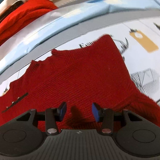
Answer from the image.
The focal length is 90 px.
Operator: How far does the camera sit from the light blue sheet at pixel (43, 32) (centimetres)? Reply in plain English.
Robot: The light blue sheet at pixel (43, 32) lies at roughly 45.2 centimetres from the camera.
Operator: Compared to the white printed sheet at pixel (148, 31), how much farther from the lens is the folded bright red garment at pixel (22, 18) (centimetres)? Reply in plain English.
Robot: The folded bright red garment at pixel (22, 18) is farther from the camera than the white printed sheet at pixel (148, 31) by 13.8 centimetres.
Operator: Could you estimate how far the surface at (39, 25) is from the camera (centimetres)? Reply in plain English.
Robot: The surface at (39, 25) appears at a camera distance of 48.2 centimetres.
Operator: What's nearer the camera in this picture, the surface at (83, 66) or the surface at (105, 83)? Reply in plain English.
Robot: Between the surface at (105, 83) and the surface at (83, 66), the nearer to the camera turns out to be the surface at (105, 83).
Operator: What's the as-the-crow-flies distance from the surface at (148, 70) to the surface at (83, 66) (centimetres)? Reply in plain English.
Robot: A string stretched from the surface at (148, 70) to the surface at (83, 66) would measure 17.6 centimetres.
Operator: Could you estimate how far the dark red knitted garment at pixel (80, 73) is from the camera (centimetres)? Reply in plain English.
Robot: From the lens, the dark red knitted garment at pixel (80, 73) is about 22.4 centimetres away.
Operator: Give the range difference of the surface at (114, 69) relative to the surface at (145, 146). (Unit: centimetres) Reply in plain English.
Robot: From the camera, the surface at (114, 69) is more distant than the surface at (145, 146) by 15.9 centimetres.
Operator: What depth does the camera see the surface at (148, 70) at (centimetres)? Reply in plain English.
Robot: Along the camera's viewing axis, the surface at (148, 70) is 19.2 centimetres out.
